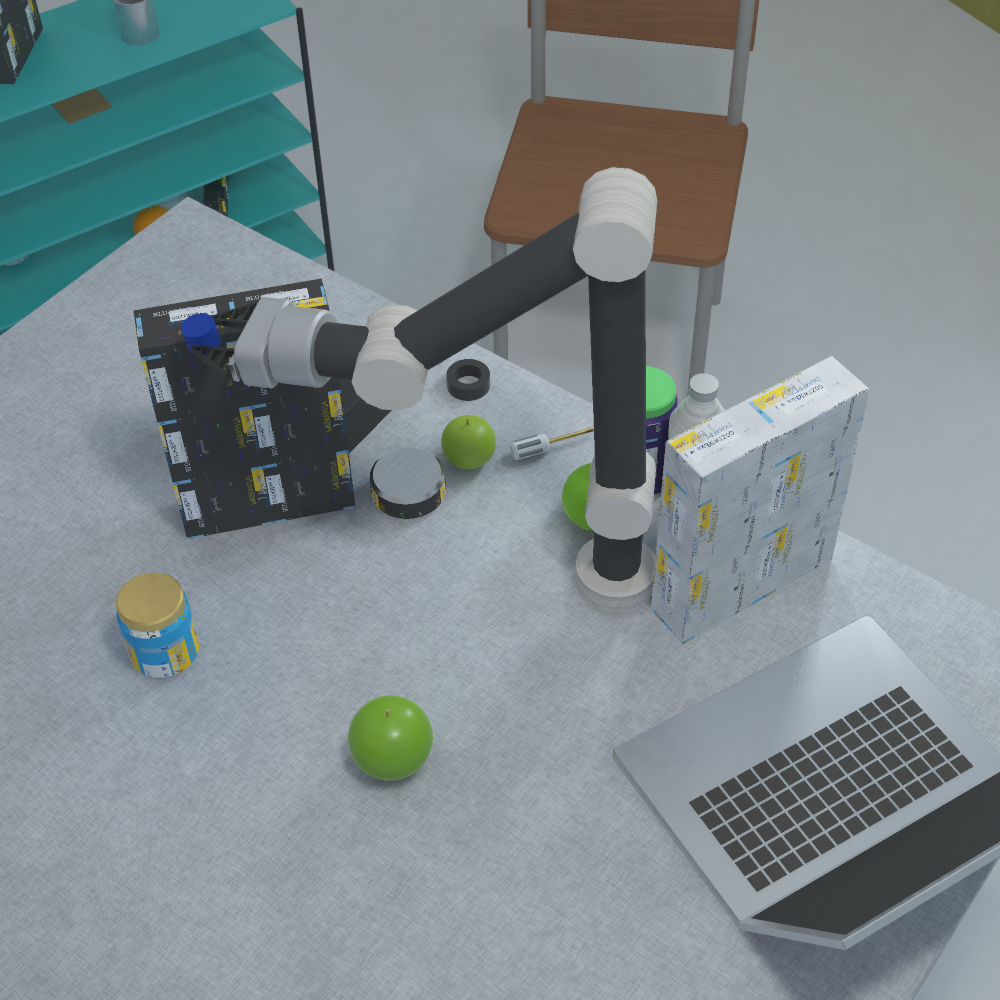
The range from the camera to the screwdriver at (538, 444) is 1.89 m.
Of the surface at (176, 110) and the box at (242, 428), the one farther from the camera is the surface at (176, 110).
From the viewpoint of this photo, the laptop at (824, 790) is 1.59 m away.
The distance between the camera and the surface at (697, 248) comes out to 2.87 m.
